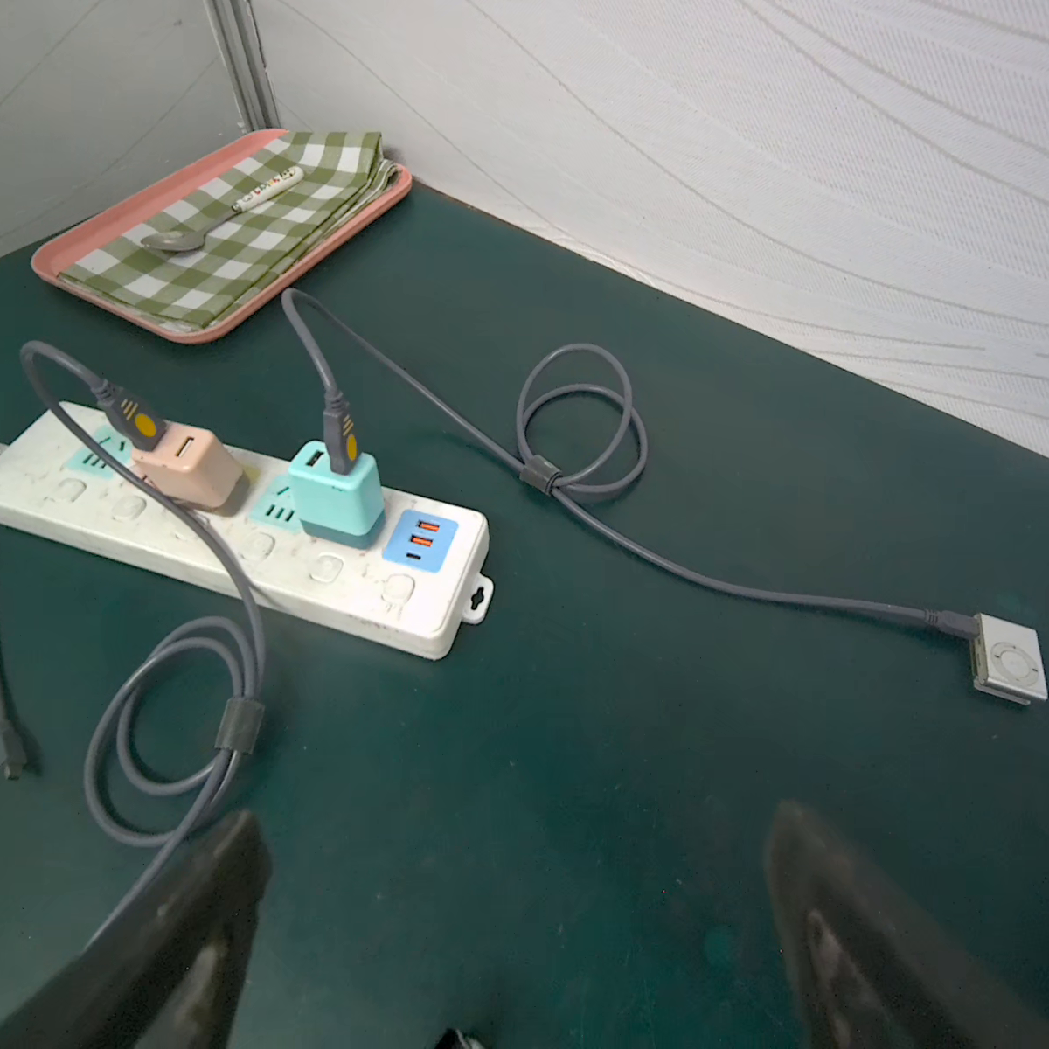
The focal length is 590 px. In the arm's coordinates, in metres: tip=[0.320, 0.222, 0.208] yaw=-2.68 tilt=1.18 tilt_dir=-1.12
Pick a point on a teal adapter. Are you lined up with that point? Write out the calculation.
Teal adapter: pixel (342, 500)
Going straight down, the gripper lands at: (502, 976)
Gap right in the image ≈ -0.087 m
Gap up in the image ≈ 0.178 m
Image right, in the arm's axes = (cos(yaw), sin(yaw)) = (cos(-2.68), sin(-2.68)) = (-0.895, -0.445)
Image up, in the arm's axes = (-sin(yaw), cos(yaw)) = (0.445, -0.895)
Move = gap right × image right + gap up × image up = -0.087 × (-0.895, -0.445) + 0.178 × (0.445, -0.895) = (0.157, -0.121) m
Target = tip + move = (0.320, 0.222) + (0.157, -0.121) = (0.477, 0.101) m
Length of the move = √(0.157² + (-0.121)²) = 0.198 m
Lined up (within 0.02 m)? 0.198 ≥ 0.02, so no
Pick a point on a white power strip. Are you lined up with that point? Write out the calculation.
White power strip: pixel (399, 595)
Going straight down, the gripper lands at: (502, 976)
Gap right in the image ≈ -0.058 m
Gap up in the image ≈ 0.151 m
Image right, in the arm's axes = (cos(yaw), sin(yaw)) = (cos(-2.68), sin(-2.68)) = (-0.895, -0.445)
Image up, in the arm's axes = (-sin(yaw), cos(yaw)) = (0.445, -0.895)
Move = gap right × image right + gap up × image up = -0.058 × (-0.895, -0.445) + 0.151 × (0.445, -0.895) = (0.119, -0.109) m
Target = tip + move = (0.320, 0.222) + (0.119, -0.109) = (0.439, 0.113) m
Length of the move = √(0.119² + (-0.109)²) = 0.161 m
Lined up (within 0.02 m)? 0.161 ≥ 0.02, so no
